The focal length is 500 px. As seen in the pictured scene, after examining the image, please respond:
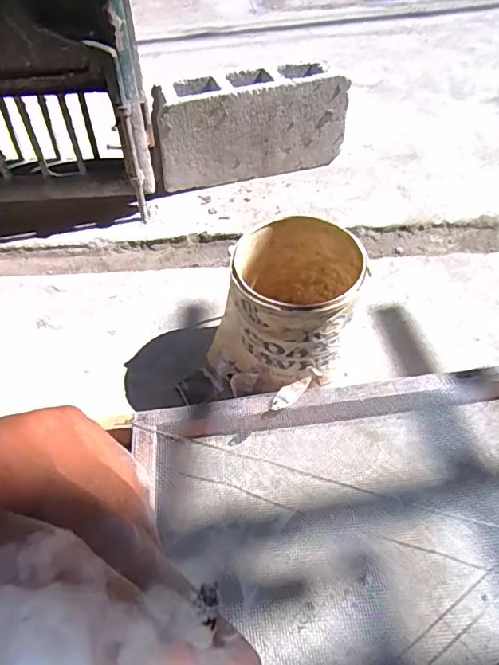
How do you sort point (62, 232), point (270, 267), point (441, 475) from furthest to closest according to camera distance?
point (62, 232)
point (270, 267)
point (441, 475)

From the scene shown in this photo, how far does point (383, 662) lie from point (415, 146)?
1.020 m

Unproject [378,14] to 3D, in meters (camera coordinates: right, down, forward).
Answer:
(0.445, -1.101, 1.688)

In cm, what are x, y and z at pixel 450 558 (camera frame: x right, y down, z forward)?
(22.6, 25.4, 58.7)

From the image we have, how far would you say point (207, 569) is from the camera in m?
0.580

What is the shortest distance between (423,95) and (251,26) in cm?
72.8

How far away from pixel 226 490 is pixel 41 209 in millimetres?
707

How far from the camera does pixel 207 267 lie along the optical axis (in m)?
0.923

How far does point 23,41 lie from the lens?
2.504 feet

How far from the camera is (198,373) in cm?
75.4

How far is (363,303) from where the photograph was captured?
0.838 metres

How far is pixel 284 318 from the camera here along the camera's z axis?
1.965 feet

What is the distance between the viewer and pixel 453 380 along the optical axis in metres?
0.689

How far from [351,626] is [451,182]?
0.870 m

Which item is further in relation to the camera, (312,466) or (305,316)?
(312,466)

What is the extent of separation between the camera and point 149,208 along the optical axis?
1.036 meters

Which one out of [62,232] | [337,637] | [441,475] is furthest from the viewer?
[62,232]

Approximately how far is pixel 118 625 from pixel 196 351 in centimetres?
67.2

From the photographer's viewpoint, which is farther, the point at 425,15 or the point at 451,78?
the point at 425,15

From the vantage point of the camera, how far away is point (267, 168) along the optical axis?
1.080 meters

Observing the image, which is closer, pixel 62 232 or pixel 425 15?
pixel 62 232

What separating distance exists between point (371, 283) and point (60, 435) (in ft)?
2.492

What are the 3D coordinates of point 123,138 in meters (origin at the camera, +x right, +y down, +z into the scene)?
(-0.229, -0.353, 0.884)
